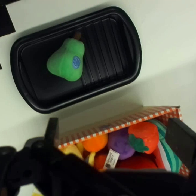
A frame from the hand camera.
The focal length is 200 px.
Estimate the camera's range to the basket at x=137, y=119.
37 cm.
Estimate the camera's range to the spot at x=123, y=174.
10 cm.
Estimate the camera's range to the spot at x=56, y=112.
43 cm.
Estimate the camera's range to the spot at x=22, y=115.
42 cm.
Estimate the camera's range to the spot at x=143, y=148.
35 cm.
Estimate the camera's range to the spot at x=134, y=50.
41 cm.
